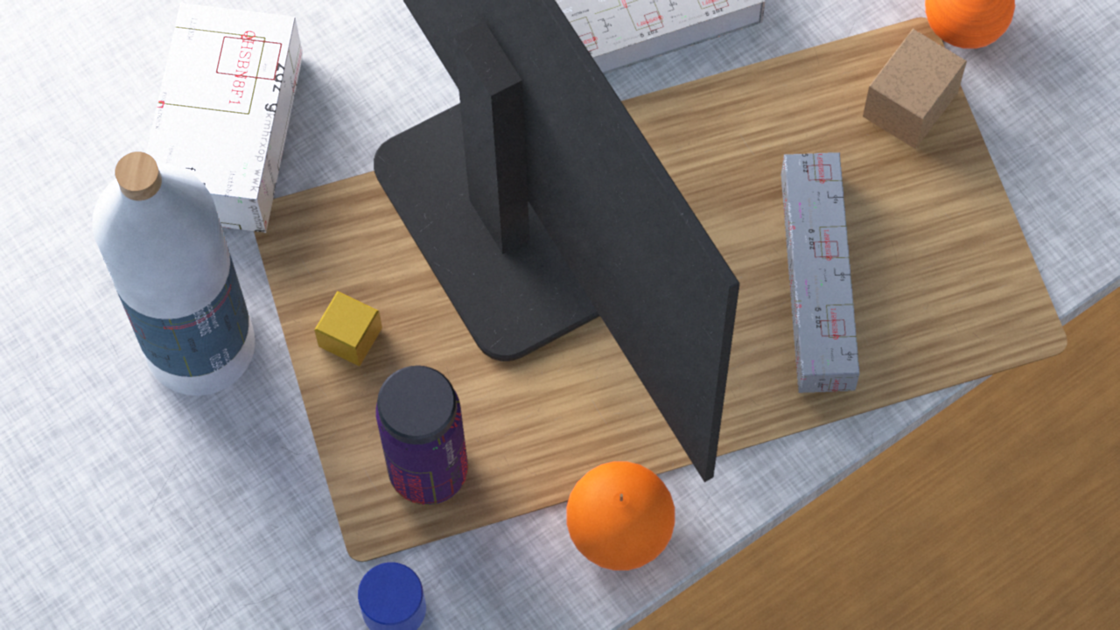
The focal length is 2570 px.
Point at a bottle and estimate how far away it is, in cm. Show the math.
Location: (174, 275)
Opposite edges: (118, 295), (228, 249)
Apparent span = √((228 - 118)² + (295 - 249)²) = 119 px
Actual span ≈ 8.6 cm
Depth = focal length · actual span / apparent span = 2570 · 8.6 / 119 = 185.7 cm
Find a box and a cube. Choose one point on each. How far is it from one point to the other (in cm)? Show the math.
Box: at (913, 88), depth ≈ 206.2 cm
Cube: at (348, 328), depth ≈ 200.4 cm
Offset in the image plane ≈ 48.7 cm
Depth offset = 206.2 - 200.4 = 5.8 cm
Distance = √(offset in the image plane² + depth offset²) = √(48.7² + 5.8²) = 49.0 cm
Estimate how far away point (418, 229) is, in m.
2.067
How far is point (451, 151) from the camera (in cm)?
209.4
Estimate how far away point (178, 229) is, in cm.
179.8
